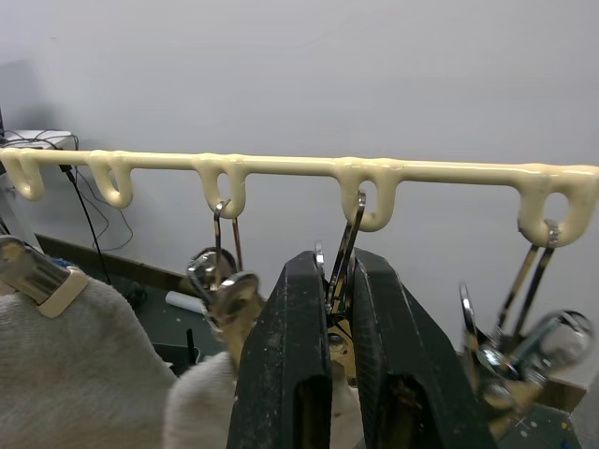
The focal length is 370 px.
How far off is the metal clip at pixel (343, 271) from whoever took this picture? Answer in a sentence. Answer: I'd estimate 9.7 centimetres.
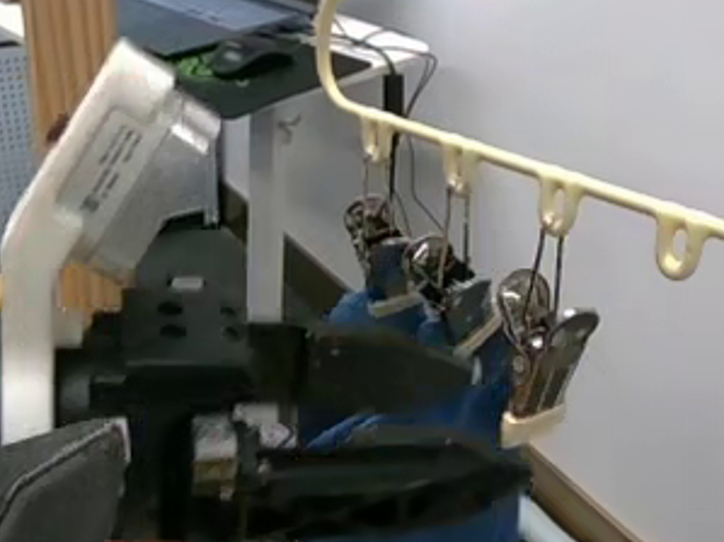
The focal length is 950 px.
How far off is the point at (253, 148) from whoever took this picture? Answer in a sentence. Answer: I'd estimate 124.5 centimetres.
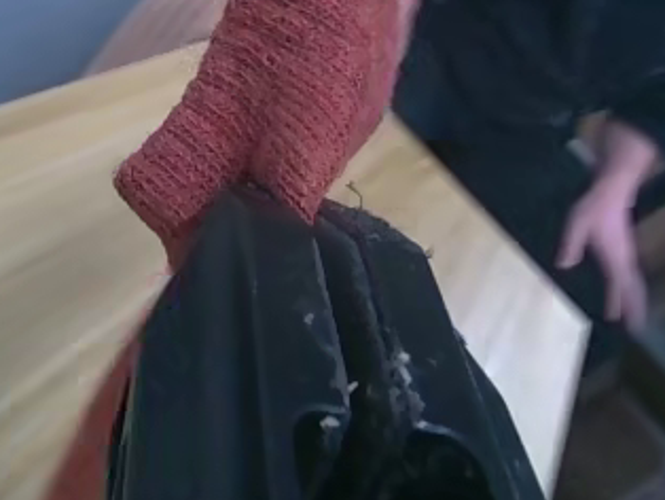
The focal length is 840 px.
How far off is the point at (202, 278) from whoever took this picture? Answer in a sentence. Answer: I'd estimate 7.1 centimetres.
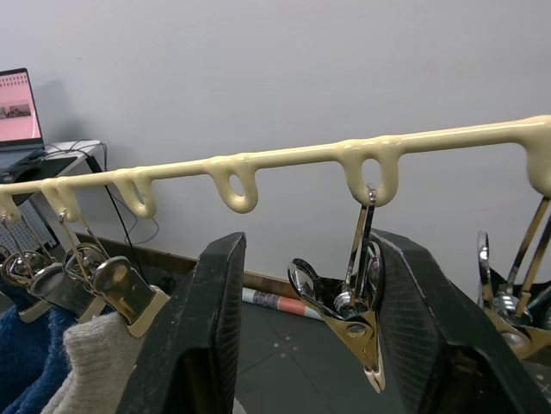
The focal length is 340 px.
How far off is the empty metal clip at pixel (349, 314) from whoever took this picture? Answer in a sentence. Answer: I'd estimate 10.0 centimetres.
